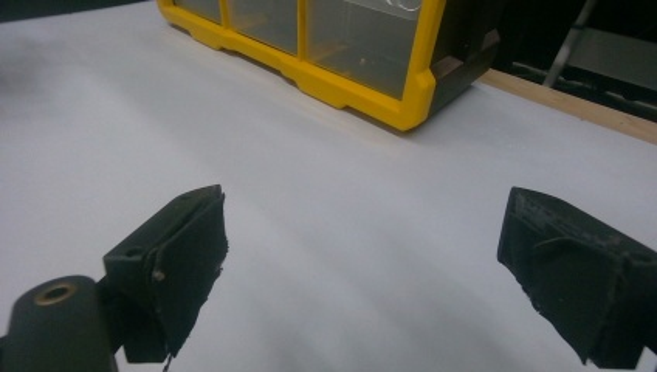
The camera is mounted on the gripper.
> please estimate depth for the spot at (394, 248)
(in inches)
7.7
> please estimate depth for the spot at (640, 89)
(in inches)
50.7
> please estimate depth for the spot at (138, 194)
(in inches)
8.7
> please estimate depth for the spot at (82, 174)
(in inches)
9.2
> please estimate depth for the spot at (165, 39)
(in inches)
16.4
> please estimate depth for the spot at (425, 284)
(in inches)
7.1
